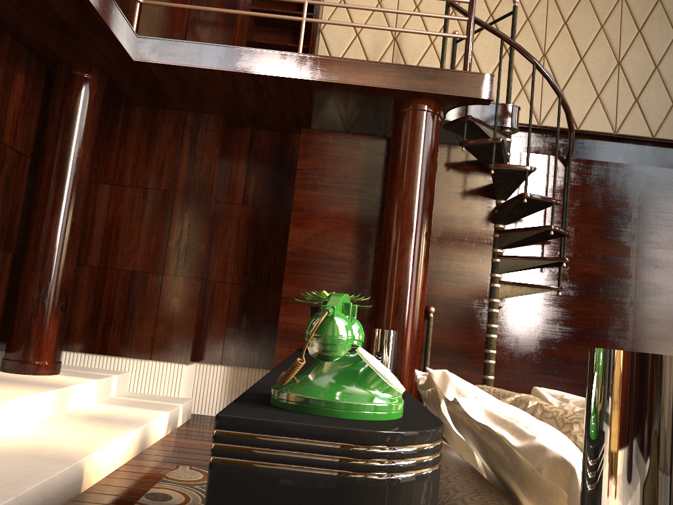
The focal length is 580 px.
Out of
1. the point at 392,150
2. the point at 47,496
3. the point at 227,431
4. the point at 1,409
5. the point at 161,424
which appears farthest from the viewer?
the point at 392,150

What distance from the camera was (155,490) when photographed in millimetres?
2391

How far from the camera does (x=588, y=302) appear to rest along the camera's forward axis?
12.7 ft

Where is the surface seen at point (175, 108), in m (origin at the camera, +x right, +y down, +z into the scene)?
(-1.19, -1.06, 4.28)

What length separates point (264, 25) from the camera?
4.68 meters

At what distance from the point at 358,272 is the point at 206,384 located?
1478mm

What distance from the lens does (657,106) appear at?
4.64 metres

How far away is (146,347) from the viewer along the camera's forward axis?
4104 mm

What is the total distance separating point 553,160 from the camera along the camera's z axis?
13.1 ft

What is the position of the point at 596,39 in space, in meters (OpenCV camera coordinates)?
(2.10, -1.71, 4.70)

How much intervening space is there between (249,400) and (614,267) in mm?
3797

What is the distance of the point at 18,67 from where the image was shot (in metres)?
3.45

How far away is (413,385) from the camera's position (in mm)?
3458

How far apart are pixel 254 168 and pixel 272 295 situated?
3.26 ft

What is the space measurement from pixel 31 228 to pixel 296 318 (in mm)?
1708

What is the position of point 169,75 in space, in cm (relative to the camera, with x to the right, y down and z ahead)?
(-106, -112, 370)

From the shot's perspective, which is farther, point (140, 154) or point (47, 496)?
point (140, 154)

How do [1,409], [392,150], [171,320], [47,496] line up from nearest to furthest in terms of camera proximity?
[47,496]
[1,409]
[392,150]
[171,320]

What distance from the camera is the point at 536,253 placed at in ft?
12.8

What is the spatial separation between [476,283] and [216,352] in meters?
1.96

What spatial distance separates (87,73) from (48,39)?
33cm

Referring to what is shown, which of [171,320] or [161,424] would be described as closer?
[161,424]
